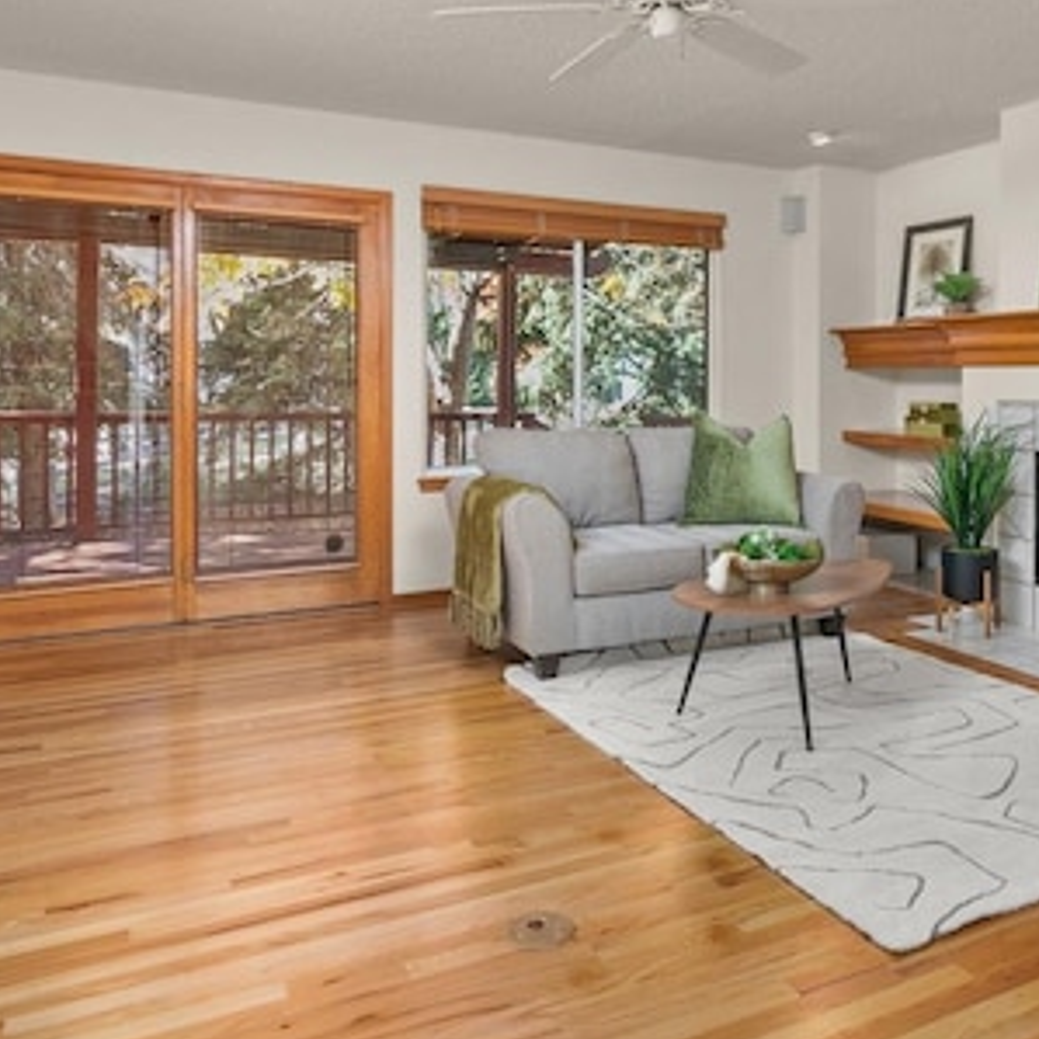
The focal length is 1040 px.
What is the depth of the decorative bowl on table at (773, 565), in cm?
347.3
